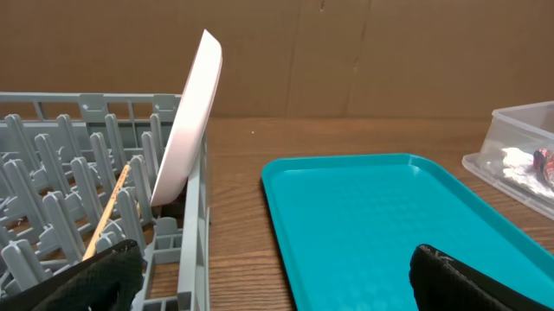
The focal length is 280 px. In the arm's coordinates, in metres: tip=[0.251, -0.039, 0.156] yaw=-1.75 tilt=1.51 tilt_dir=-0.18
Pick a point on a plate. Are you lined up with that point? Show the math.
Plate: at (187, 121)
Where the gripper would land if it went straight down: below the image
Error right in the image ≈ -0.066 m
Error up in the image ≈ 0.130 m
Image right, in the arm's axes = (cos(yaw), sin(yaw)) = (cos(-1.75), sin(-1.75)) = (-0.178, -0.984)
Image up, in the arm's axes = (-sin(yaw), cos(yaw)) = (0.984, -0.178)
Move = error right × image right + error up × image up = -0.066 × (-0.178, -0.984) + 0.130 × (0.984, -0.178) = (0.140, 0.042) m
Goal = tip + move = (0.251, -0.039) + (0.140, 0.042) = (0.391, 0.003) m
Length of the move = √(0.140² + 0.042²) = 0.146 m
Lined up (within 0.02 m)? 0.146 ≥ 0.02, so no
